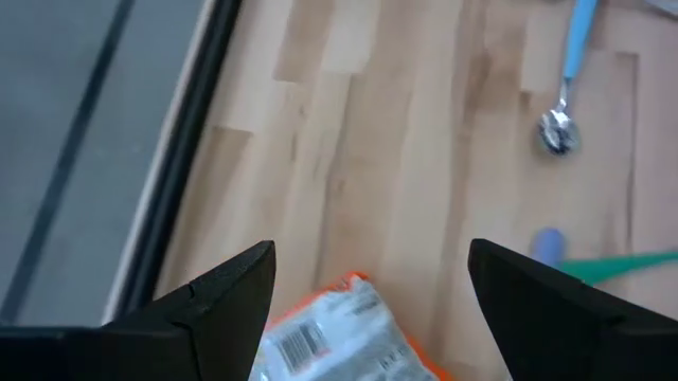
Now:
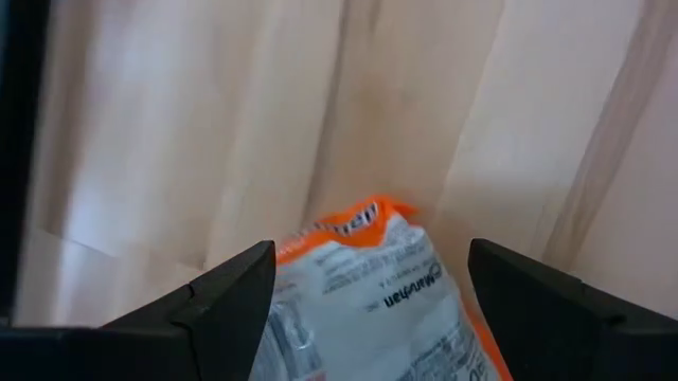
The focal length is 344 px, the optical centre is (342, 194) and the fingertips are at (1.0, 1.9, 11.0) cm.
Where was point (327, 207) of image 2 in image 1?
[326, 280]
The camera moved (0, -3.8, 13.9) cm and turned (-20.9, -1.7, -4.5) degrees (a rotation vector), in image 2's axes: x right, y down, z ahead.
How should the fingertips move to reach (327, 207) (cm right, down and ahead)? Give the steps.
Match in image 1: (326, 280)
Lens distortion: small
Without the rotation = (326, 280) rotated by (20.9, 1.7, 4.5) degrees = (335, 152)
Parallax in y = 152 − 207 = -55 px
Pixels from centre = 152 − 194 = -42 px
Depth = (focal length × move down − pixels from centre × move ahead) ÷ parallax = (344 × (-3.8) − (-42) × 13.9) ÷ (-55) = (-1307.2 − (-583.8)) ÷ (-55) = -723.4 ÷ (-55) = 13.2 cm
Right of the camera = (x − centre x) × depth ÷ focal length = (327 − 342) × 13.2 ÷ 344 = -0.6 cm
Down from the camera = (y − centre y) × depth ÷ focal length = (207 − 194) × 13.2 ÷ 344 = 0.5 cm
From the fingertips = (right, down, depth) − fingertips = (-0.6, 0.5, 13.2) − (1.0, 1.9, 11.0) = (-1.6, -1.4, 2.2) cm
Would the fingertips close on that exact spot? no
